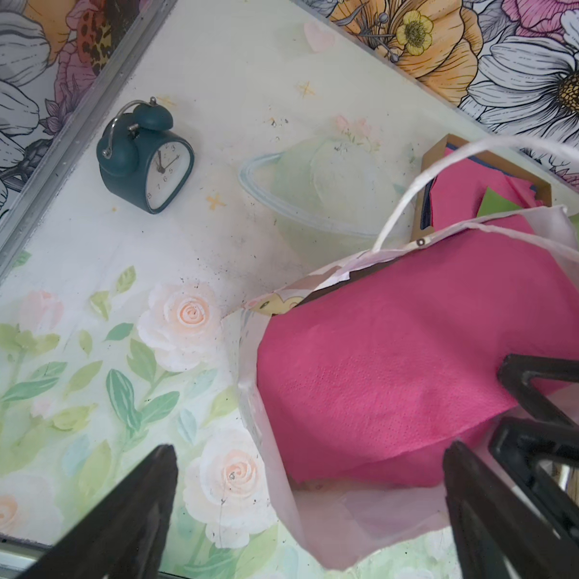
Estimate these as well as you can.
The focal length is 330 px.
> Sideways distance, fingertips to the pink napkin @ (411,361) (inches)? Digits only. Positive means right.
2.4
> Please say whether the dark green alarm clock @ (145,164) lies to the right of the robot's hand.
No
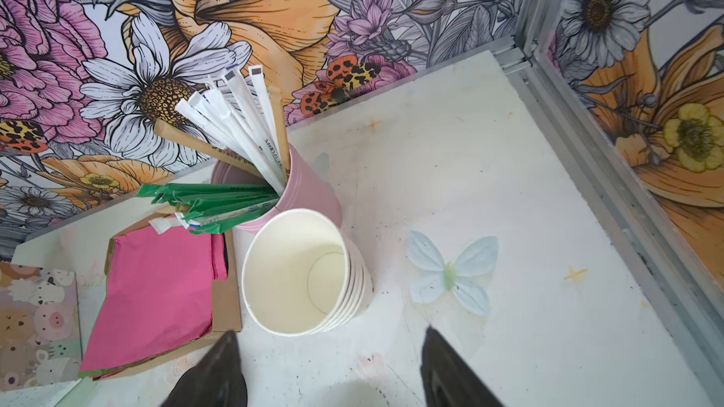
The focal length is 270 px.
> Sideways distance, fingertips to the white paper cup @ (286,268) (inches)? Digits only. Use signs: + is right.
-1.8
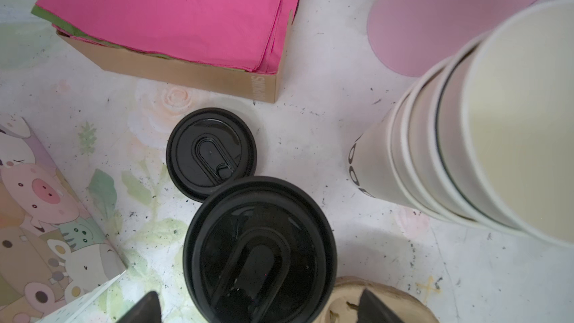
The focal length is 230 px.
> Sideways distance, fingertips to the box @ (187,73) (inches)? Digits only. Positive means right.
-2.9
